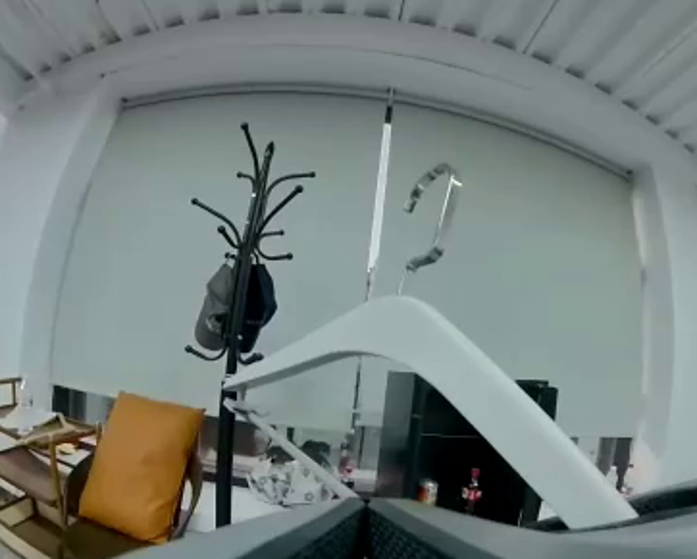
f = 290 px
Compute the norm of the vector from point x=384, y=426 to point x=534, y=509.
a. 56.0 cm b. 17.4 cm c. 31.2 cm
a. 56.0 cm
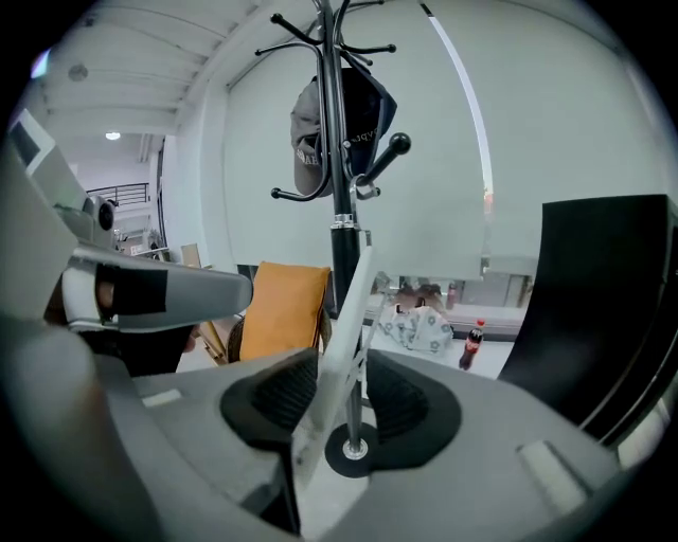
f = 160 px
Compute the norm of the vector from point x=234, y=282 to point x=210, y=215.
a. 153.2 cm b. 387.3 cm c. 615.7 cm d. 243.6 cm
a. 153.2 cm
